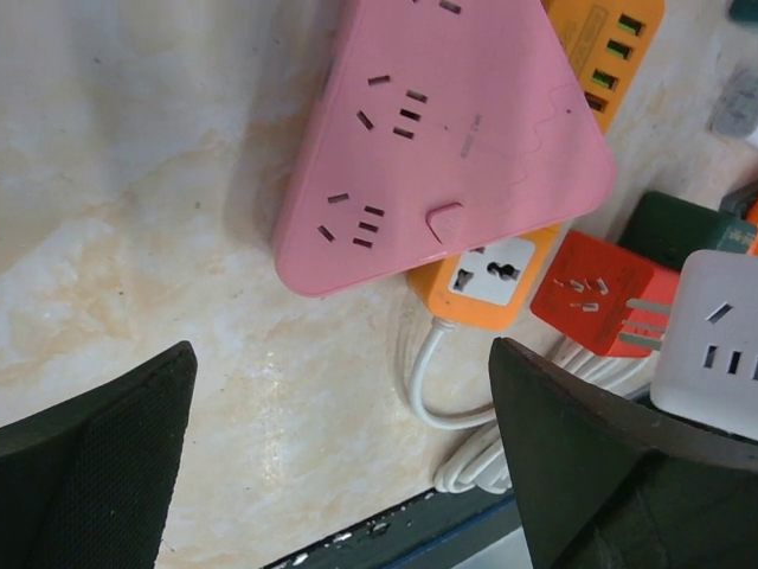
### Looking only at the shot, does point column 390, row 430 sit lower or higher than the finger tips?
lower

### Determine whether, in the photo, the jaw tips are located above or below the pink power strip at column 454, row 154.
below

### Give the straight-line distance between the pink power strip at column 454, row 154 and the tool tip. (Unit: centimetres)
8.6 cm

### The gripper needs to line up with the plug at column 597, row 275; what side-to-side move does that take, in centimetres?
right: 15.0 cm

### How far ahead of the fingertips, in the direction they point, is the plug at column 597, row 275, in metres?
0.119 m

